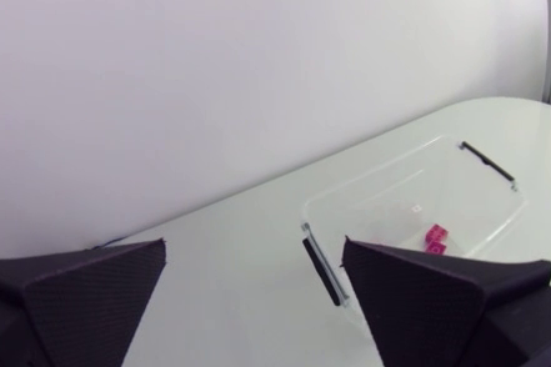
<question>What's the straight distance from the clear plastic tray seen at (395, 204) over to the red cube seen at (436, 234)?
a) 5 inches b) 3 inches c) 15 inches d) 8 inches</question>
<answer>a</answer>
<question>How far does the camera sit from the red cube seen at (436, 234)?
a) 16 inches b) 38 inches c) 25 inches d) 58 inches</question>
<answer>a</answer>
